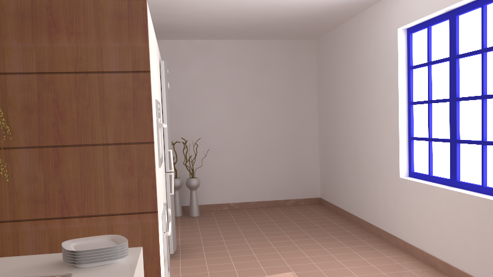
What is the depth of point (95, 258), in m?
1.977
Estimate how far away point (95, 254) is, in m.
1.976
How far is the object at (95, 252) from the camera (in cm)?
198.5
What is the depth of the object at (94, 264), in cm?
198.8
